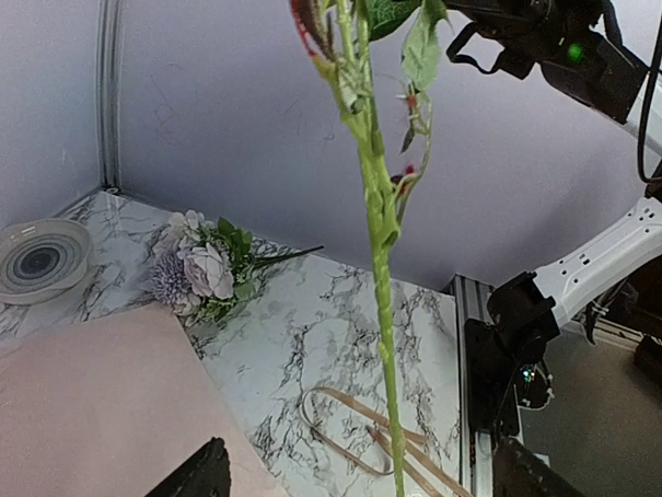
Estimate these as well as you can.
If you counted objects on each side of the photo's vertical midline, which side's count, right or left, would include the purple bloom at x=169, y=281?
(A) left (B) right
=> A
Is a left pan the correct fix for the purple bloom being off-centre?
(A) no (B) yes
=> B
